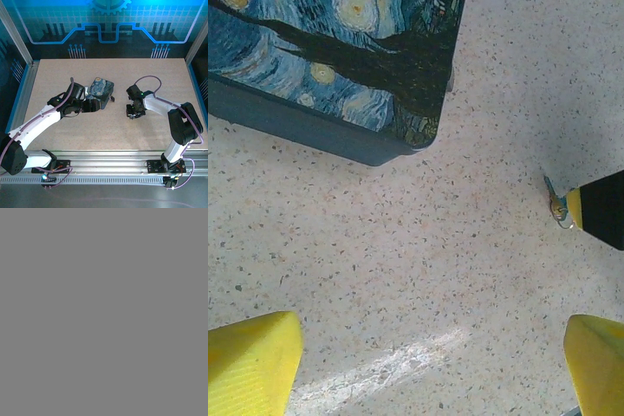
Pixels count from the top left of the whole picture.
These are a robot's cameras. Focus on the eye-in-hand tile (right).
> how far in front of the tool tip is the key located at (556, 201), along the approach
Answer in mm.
~229mm.
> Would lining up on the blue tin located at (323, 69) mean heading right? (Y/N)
N.
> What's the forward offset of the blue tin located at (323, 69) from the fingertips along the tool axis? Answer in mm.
~108mm.
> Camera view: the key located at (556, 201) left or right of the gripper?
Right.
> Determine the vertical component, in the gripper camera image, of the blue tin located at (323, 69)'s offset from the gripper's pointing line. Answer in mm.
58mm up.
